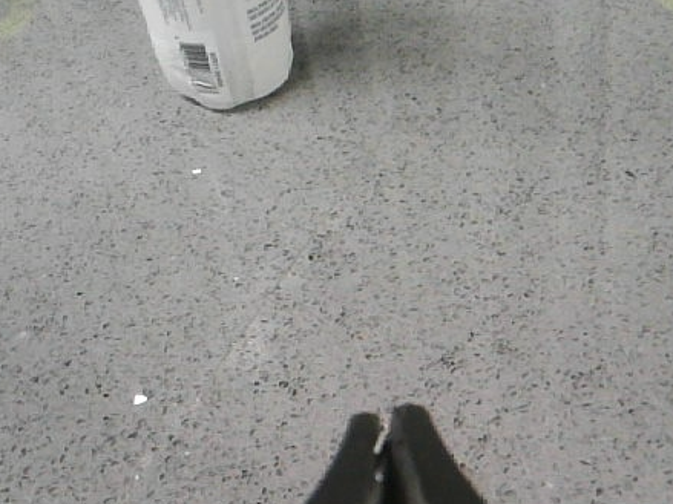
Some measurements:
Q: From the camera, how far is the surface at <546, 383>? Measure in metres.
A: 0.274 m.
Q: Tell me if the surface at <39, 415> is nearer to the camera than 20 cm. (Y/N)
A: N.
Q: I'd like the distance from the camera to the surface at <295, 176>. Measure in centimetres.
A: 37.3 cm.
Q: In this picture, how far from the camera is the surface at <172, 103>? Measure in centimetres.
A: 43.0 cm.
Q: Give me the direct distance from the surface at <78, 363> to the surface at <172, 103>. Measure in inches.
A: 6.9 in.
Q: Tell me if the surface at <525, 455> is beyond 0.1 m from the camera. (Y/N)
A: Y.
